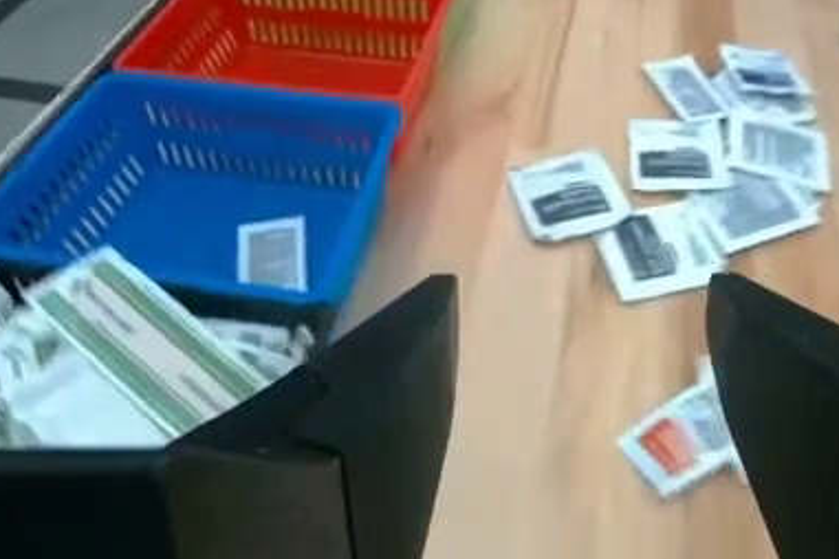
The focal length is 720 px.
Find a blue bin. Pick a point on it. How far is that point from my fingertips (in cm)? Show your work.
Where the fingertips would meet: at (588, 311), depth ≈ 11.0 cm
Blue bin: at (177, 159), depth ≈ 37.0 cm
Forward = object depth - fingertip depth = 37.0 - 11.0 = 26.0 cm
Right of the fingertips ≈ -19.0 cm
Down from the fingertips ≈ -3.3 cm
Distance = sqrt(forward^2 + right^2 + down^2) = sqrt(26.0^2 + (-19.0)^2 + (-3.3)^2) = 32.4 cm
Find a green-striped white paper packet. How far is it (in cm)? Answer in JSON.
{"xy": [153, 348], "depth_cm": 24.6}
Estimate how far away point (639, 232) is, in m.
0.35
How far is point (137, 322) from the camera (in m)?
0.25
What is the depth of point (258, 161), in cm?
36.3
